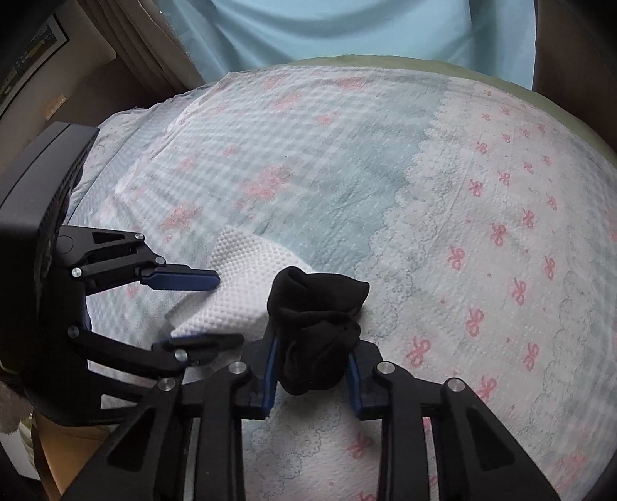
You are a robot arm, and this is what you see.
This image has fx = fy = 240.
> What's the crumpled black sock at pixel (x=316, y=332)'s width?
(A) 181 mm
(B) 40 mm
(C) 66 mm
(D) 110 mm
(B)
